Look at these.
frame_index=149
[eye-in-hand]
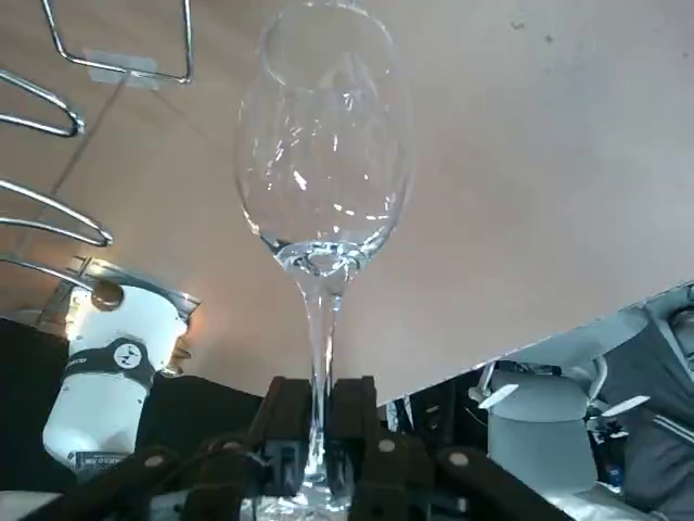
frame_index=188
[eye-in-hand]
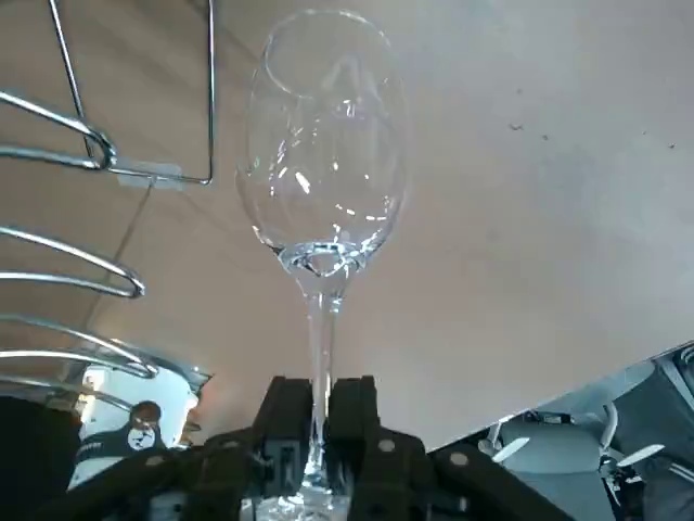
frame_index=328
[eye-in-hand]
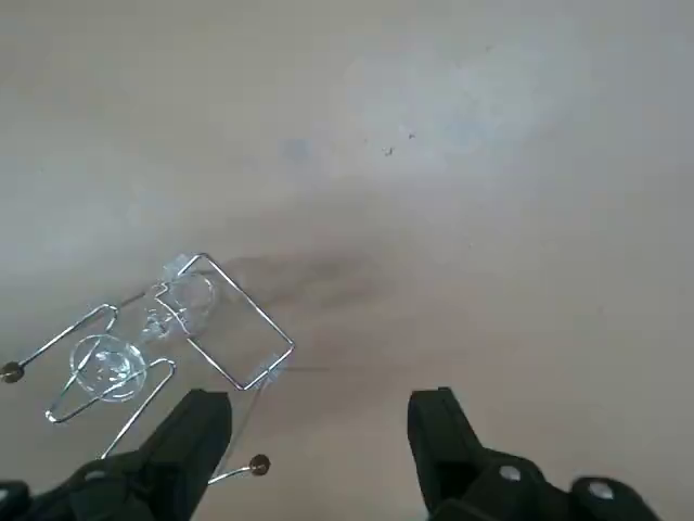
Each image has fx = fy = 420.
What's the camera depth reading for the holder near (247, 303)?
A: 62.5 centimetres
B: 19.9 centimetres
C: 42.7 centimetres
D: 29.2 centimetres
A

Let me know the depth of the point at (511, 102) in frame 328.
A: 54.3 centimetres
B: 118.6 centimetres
A

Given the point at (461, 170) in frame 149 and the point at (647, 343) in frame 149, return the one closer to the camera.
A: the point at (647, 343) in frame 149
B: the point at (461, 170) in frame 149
B

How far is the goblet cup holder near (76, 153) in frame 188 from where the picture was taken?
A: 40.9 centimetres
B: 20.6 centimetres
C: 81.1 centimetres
A

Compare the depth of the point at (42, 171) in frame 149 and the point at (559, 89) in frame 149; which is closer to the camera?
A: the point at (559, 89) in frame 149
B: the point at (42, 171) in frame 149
A

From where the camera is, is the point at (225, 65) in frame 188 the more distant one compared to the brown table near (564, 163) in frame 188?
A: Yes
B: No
B

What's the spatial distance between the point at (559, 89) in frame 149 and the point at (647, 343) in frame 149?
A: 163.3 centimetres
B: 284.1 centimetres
A

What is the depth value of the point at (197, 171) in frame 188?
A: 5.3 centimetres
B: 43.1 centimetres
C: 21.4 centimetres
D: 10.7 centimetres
B

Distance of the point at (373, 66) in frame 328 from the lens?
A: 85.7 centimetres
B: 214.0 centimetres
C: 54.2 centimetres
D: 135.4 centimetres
C

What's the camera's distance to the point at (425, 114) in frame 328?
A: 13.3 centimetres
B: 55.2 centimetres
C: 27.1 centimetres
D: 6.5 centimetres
B

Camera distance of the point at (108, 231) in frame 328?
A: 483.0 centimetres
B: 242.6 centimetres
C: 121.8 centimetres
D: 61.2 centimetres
D

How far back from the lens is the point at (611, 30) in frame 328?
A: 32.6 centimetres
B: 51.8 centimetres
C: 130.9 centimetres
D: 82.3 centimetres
B

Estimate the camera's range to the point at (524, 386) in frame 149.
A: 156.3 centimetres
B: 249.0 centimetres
A

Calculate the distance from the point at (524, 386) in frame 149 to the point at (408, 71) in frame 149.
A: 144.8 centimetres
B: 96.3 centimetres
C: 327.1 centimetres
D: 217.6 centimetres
A

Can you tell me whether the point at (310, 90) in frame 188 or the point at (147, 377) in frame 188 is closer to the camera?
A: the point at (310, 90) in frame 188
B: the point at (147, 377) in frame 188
A

